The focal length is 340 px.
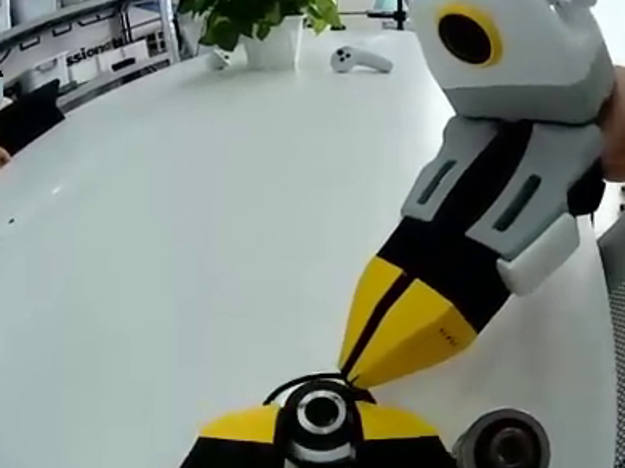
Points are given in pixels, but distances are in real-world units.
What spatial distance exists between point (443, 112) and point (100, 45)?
2805 millimetres

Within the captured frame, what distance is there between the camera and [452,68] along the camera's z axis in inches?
4.69

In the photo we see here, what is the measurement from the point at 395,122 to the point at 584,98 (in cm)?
33.1

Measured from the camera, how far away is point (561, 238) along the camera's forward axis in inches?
3.50

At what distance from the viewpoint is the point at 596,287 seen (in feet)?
0.575

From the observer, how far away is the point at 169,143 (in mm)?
411

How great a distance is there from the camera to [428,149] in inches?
13.25

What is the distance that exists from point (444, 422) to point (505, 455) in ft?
0.119

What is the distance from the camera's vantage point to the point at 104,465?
0.114 m

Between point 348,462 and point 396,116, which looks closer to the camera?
point 348,462

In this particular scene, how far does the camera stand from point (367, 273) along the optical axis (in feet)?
0.452

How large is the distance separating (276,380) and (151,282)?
0.380 ft

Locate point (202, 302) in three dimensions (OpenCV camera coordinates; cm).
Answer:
(-6.7, 4.1, 19.6)

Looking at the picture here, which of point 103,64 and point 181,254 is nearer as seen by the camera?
point 181,254

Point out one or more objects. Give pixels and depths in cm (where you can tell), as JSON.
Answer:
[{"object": "black rubber ring", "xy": [316, 375]}, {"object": "small metal wheel", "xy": [322, 420], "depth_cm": 11.9}, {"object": "bare wheel", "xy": [505, 451], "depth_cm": 9.7}]

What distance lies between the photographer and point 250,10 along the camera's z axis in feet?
1.989

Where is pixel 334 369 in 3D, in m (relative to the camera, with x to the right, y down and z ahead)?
(0.010, 0.066, 0.156)

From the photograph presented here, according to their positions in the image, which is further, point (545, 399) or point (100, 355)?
point (100, 355)
